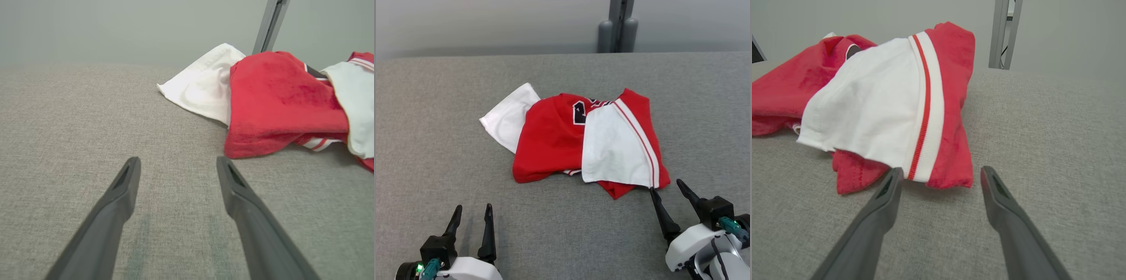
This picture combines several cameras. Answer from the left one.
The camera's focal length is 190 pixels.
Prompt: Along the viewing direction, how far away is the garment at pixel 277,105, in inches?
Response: about 7.7 inches

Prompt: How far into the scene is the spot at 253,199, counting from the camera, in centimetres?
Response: about 7.3 centimetres

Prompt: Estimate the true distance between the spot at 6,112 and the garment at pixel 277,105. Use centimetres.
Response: about 30.1 centimetres

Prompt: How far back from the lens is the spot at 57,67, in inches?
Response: about 12.6 inches

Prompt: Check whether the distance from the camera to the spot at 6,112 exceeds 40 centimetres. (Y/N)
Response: N

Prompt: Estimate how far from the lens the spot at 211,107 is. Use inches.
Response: about 9.3 inches

